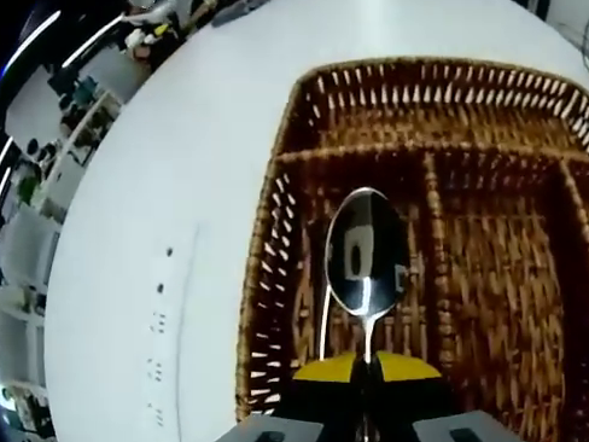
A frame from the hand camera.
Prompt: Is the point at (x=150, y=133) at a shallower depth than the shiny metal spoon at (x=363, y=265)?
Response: Nope

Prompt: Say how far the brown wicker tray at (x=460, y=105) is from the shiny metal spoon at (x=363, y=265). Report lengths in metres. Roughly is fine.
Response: 0.16 m

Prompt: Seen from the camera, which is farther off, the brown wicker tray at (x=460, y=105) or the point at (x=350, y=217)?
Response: The brown wicker tray at (x=460, y=105)

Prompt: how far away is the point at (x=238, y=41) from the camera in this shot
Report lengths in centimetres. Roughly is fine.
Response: 45 cm

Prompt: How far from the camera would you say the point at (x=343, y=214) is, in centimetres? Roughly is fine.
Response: 14 cm

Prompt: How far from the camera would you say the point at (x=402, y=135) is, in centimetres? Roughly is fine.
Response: 17 cm

